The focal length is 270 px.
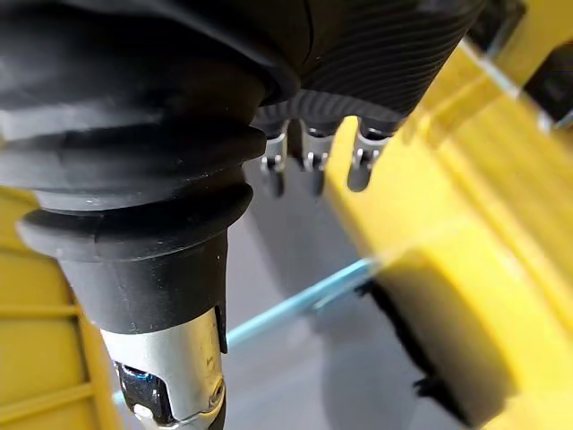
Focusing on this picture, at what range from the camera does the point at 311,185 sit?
0.20 metres

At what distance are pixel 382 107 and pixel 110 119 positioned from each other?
0.09m

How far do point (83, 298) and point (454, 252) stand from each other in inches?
8.83

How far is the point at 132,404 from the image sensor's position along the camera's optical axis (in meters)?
0.09

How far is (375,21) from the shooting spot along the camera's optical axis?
0.07m

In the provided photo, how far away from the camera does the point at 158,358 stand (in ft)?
0.26

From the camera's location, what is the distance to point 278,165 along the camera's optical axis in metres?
0.17

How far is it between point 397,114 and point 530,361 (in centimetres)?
19.6

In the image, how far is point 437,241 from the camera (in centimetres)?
21.6

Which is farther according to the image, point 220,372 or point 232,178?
point 220,372

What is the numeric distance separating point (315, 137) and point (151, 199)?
4.91 inches

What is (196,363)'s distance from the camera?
87 millimetres

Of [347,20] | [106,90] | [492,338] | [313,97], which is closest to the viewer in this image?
[106,90]

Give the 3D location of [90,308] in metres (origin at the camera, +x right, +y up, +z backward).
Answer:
(-0.050, -0.022, -0.071)

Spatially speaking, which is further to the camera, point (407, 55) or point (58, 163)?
point (407, 55)

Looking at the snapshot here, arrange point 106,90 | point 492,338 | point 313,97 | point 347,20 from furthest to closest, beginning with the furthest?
point 492,338, point 313,97, point 347,20, point 106,90

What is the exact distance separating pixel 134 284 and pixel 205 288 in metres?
0.02

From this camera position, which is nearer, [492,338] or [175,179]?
[175,179]

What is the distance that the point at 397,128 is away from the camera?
0.13 m

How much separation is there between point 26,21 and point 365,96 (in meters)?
0.09

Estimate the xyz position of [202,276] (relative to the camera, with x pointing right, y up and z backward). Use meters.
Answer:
(-0.021, -0.014, -0.074)

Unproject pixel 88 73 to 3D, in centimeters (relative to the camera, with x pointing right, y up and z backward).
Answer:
(-2.8, 2.3, -3.9)

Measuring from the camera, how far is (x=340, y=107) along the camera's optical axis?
0.10 metres
